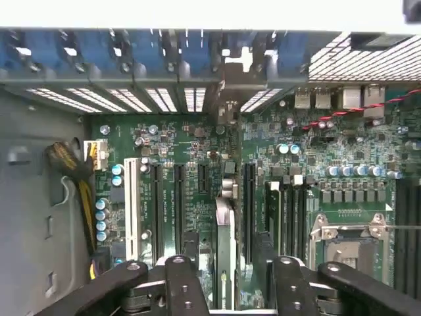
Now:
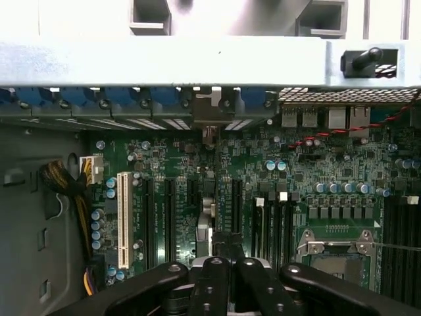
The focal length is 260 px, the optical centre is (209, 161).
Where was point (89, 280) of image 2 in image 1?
[97, 272]
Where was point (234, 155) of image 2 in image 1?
[245, 139]
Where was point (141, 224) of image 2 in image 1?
[149, 213]
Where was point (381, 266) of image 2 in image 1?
[394, 250]
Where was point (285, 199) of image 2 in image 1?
[300, 182]
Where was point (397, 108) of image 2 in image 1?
[409, 89]
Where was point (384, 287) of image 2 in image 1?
[397, 271]
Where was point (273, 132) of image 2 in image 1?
[284, 115]
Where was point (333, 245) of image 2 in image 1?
[347, 230]
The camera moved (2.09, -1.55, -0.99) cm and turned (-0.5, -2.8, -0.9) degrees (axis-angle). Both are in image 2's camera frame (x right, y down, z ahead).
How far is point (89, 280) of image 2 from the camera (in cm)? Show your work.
In image 1: (97, 272)
Lens distortion: small
Corrected for the turn = (97, 272) rotated by (0.5, 2.8, 0.9) degrees = (110, 266)
Shift in x = 110 - 89 = 21 px
Pixels from centre = 110 - 209 = -99 px
Depth = (focal length * move right - pixels from centre * move ahead) / shift = (260 * 2.09 - (-99) * (-0.99)) / 21 = (543.4 - 98.01) / 21 = 445.39 / 21 = 21.2 cm
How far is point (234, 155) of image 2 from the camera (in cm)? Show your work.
In image 1: (245, 139)
Lens distortion: small
Corrected for the turn = (245, 139) rotated by (0.5, 2.8, 0.9) degrees = (258, 137)
Shift in x = 258 - 234 = 24 px
Pixels from centre = 258 - 209 = 49 px
Depth = (focal length * move right - pixels from centre * move ahead) / shift = (260 * 2.09 - 49 * (-0.99)) / 24 = (543.4 - (-48.51)) / 24 = 591.91 / 24 = 24.7 cm
